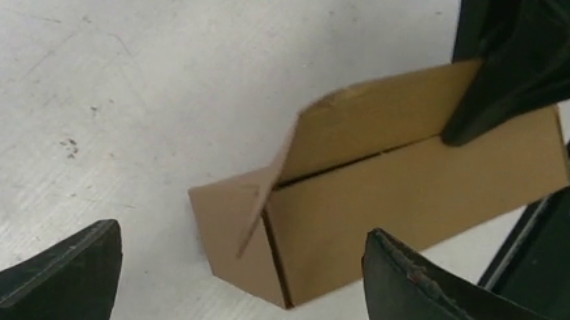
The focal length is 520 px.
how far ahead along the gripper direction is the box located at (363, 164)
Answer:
6 cm
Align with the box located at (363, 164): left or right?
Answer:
right
